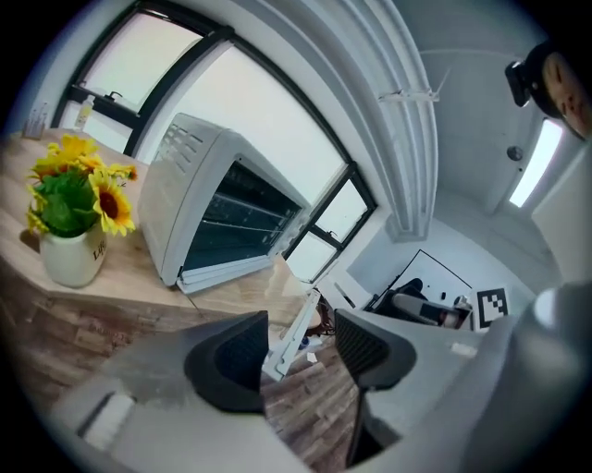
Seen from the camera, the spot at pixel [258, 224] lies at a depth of 0.35 m.
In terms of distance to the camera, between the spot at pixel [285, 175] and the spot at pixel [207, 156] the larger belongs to the spot at pixel [285, 175].
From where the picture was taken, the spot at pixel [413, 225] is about 2.04 m away.
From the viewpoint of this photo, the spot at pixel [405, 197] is 1.60 m away.
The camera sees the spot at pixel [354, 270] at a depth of 2.19 m.
